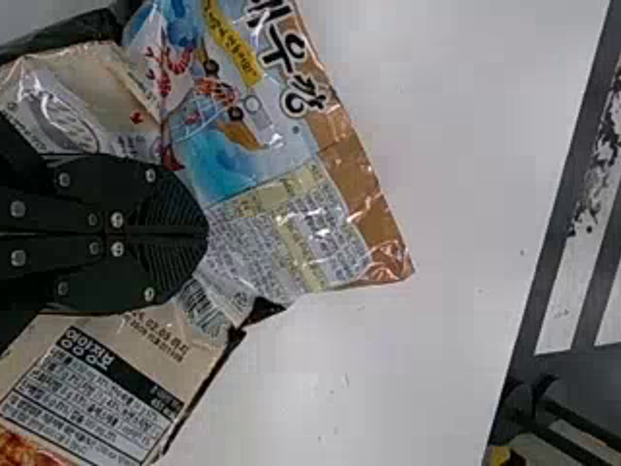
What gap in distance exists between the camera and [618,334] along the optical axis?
2.417 meters

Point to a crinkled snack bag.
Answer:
[255,154]

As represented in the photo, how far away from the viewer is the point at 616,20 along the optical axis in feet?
5.508

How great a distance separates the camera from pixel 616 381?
100.84 inches

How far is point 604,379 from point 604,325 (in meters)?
0.438

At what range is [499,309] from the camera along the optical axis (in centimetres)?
35.6

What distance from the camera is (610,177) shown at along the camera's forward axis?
1.941 m

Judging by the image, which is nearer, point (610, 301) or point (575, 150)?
point (575, 150)

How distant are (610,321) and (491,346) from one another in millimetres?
2522

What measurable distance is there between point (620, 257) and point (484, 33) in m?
2.489

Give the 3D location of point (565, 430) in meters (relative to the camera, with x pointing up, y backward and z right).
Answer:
(-1.053, -2.166, 1.361)

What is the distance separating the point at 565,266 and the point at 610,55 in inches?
37.14

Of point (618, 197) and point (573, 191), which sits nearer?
point (573, 191)

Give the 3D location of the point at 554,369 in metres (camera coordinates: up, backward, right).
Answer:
(-0.696, -2.067, 1.236)

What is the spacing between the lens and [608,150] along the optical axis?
1.879 metres

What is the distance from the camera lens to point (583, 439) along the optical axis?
2167mm

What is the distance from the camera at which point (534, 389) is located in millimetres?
2000

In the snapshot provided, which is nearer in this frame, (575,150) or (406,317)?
(406,317)
